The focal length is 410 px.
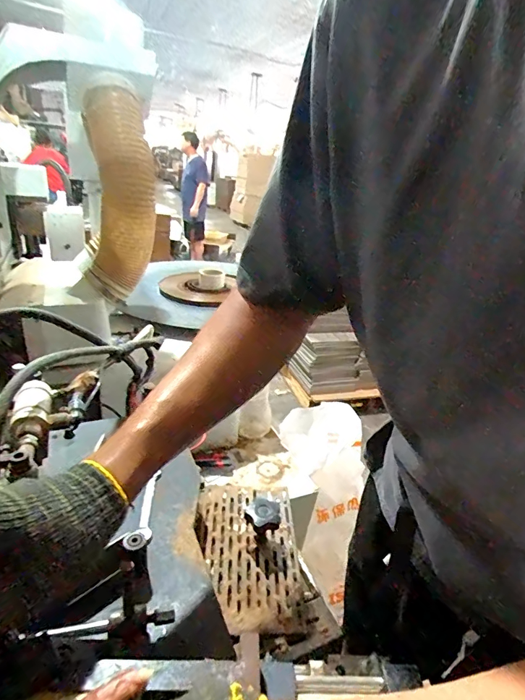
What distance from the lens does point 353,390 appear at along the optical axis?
2456 mm

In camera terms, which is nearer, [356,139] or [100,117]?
[356,139]

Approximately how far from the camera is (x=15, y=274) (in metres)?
1.040

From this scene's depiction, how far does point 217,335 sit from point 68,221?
0.984 metres

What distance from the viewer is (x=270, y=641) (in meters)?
0.445

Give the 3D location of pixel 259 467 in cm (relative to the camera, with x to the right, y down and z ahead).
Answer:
(-0.8, 31.4, 108.7)

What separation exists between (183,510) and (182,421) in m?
0.201

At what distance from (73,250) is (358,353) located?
1708mm

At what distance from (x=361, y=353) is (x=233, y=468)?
158.2 centimetres

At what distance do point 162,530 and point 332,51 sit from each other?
493 mm

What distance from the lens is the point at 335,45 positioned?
0.286 m

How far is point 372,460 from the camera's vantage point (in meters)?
0.621

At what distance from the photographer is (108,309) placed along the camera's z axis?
0.877 metres

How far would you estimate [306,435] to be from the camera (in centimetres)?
136.0

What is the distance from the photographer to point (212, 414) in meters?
0.393

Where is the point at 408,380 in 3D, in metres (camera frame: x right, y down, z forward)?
(0.118, 0.024, 0.328)

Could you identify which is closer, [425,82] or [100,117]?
[425,82]

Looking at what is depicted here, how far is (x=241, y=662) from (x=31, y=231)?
51.47 inches

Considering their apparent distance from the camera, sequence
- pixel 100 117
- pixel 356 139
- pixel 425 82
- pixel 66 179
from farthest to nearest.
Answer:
pixel 66 179
pixel 100 117
pixel 356 139
pixel 425 82

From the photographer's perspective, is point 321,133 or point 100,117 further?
point 100,117

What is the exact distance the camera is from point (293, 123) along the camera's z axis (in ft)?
1.125

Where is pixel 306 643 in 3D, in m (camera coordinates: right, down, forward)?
(0.049, 0.323, 0.448)

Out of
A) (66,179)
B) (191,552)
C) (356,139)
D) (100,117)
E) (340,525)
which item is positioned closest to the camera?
(356,139)
